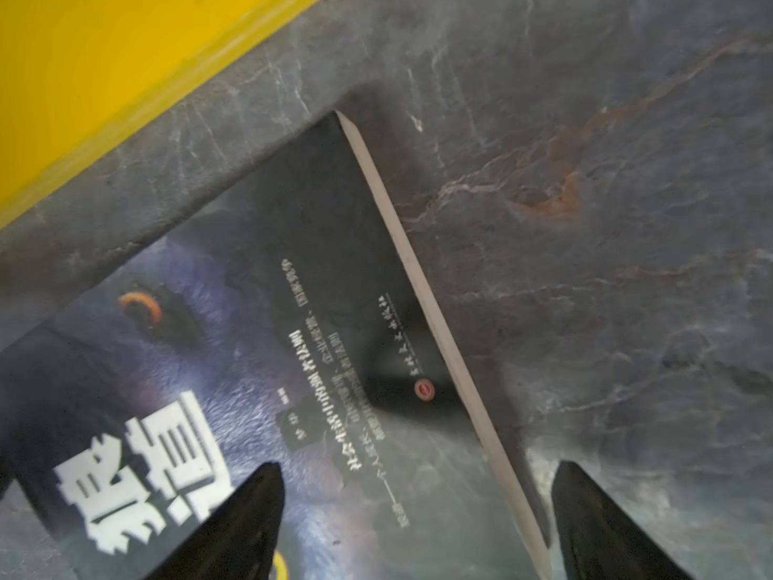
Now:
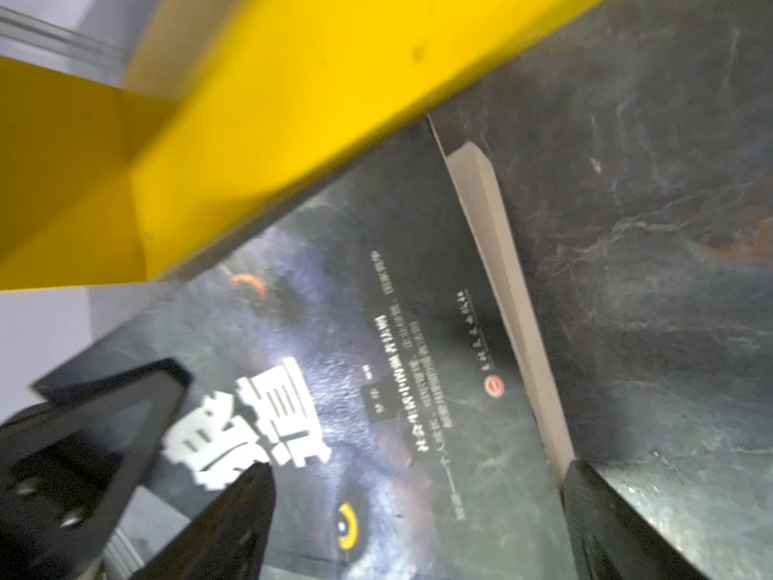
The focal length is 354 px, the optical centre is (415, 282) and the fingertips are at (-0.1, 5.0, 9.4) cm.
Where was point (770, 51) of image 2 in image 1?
[560, 0]
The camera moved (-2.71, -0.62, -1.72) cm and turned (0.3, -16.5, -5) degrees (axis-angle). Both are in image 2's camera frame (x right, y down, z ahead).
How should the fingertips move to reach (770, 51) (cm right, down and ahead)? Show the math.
Match in image 1: (560, 0)
Lens distortion: small
Without the rotation = (560, 0) rotated by (-0.3, 16.5, 5) degrees = (730, -32)
Disparity in y = -32 − 51 = -83 px
Pixels from centre = -32 − 282 = -314 px
Depth = (focal length × move down − pixels from centre × move ahead) / disparity = (354 × (-0.62) − (-314) × (-1.72)) / (-83) = (-219.48 − 540.08) / (-83) = -759.56 / (-83) = 9.2 cm
Right of the camera ≈ 9.3 cm
Down from the camera ≈ -5.6 cm
From the fingertips = (right, down, depth) − fingertips = (9.3, -5.6, 9.2) − (-0.1, 5.0, 9.4) = (9.4, -10.6, -0.2) cm
Between the fingers? no
